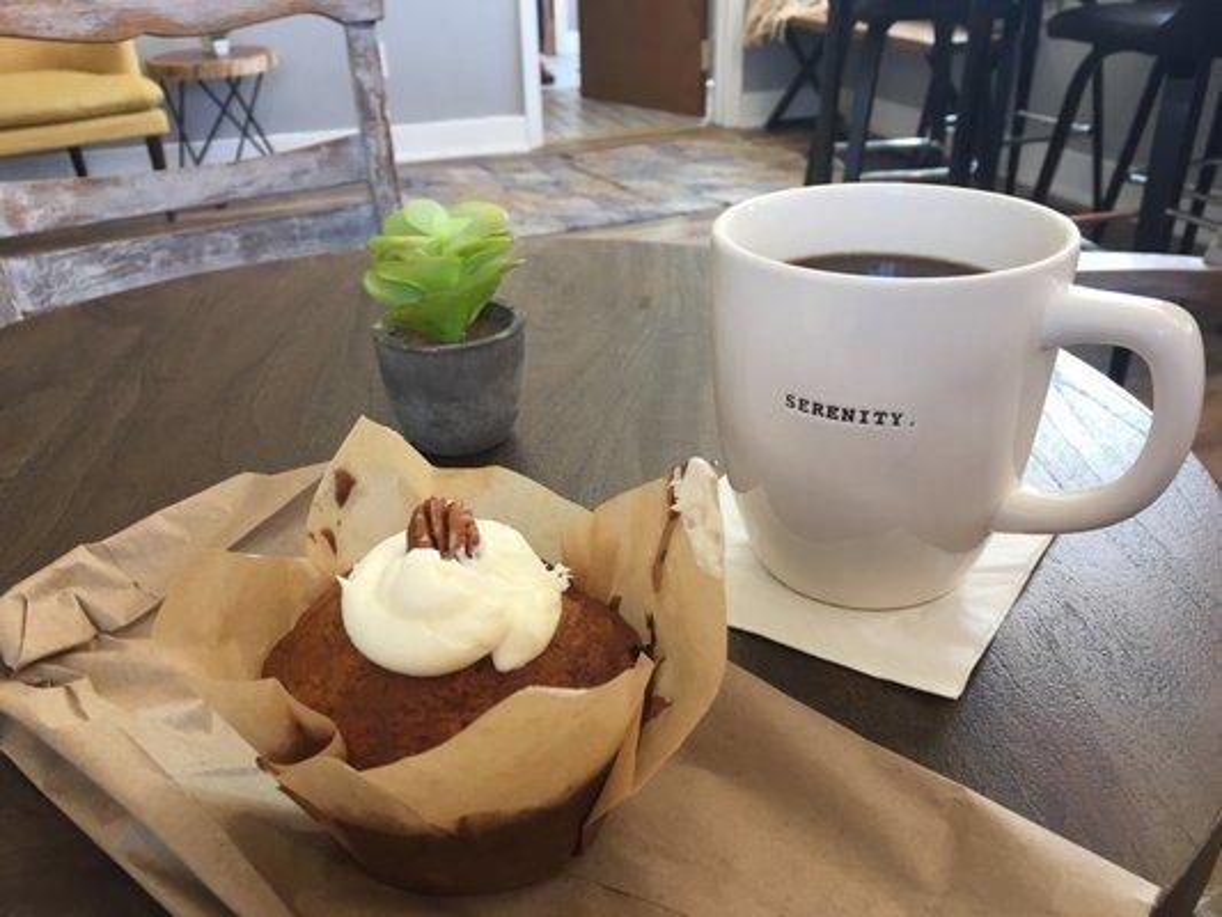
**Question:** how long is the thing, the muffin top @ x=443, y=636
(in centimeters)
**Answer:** 8.1

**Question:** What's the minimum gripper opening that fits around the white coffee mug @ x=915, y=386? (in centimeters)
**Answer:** 12.4

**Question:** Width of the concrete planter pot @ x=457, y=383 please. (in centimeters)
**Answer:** 5.3

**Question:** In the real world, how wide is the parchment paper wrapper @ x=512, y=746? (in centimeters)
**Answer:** 12.7

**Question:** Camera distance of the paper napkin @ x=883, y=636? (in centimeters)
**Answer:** 41.8

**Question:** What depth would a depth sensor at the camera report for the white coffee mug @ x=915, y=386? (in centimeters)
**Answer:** 38.9

